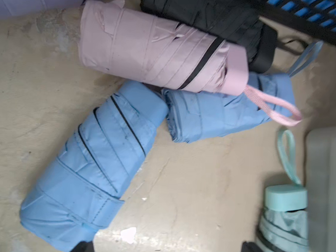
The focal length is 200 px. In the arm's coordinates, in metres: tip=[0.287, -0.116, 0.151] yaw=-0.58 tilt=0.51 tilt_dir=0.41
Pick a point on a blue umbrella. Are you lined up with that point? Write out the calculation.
Blue umbrella: at (90, 169)
Where the gripper would land: (134, 181)
Error right in the image ≈ -0.041 m
Error up in the image ≈ 0.023 m
Image right, in the arm's axes = (cos(yaw), sin(yaw)) = (cos(-0.58), sin(-0.58)) = (0.836, -0.548)
Image up, in the arm's axes = (-sin(yaw), cos(yaw)) = (0.548, 0.836)
Move = error right × image right + error up × image up = -0.041 × (0.836, -0.548) + 0.023 × (0.548, 0.836) = (-0.022, 0.042) m
Goal = tip + move = (0.287, -0.116) + (-0.022, 0.042) = (0.265, -0.074) m
Length of the move = √((-0.022)² + 0.042²) = 0.047 m
Lined up (within 0.02 m)? 0.047 ≥ 0.02, so no
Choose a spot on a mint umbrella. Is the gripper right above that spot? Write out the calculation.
Mint umbrella: at (282, 228)
Where the gripper would land: (134, 181)
Error right in the image ≈ 0.183 m
Error up in the image ≈ -0.064 m
Image right, in the arm's axes = (cos(yaw), sin(yaw)) = (cos(-0.58), sin(-0.58)) = (0.836, -0.548)
Image up, in the arm's axes = (-sin(yaw), cos(yaw)) = (0.548, 0.836)
Move = error right × image right + error up × image up = 0.183 × (0.836, -0.548) + (-0.064) × (0.548, 0.836) = (0.118, -0.154) m
Goal = tip + move = (0.287, -0.116) + (0.118, -0.154) = (0.405, -0.270) m
Length of the move = √(0.118² + (-0.154)²) = 0.194 m
Lined up (within 0.02 m)? 0.194 ≥ 0.02, so no
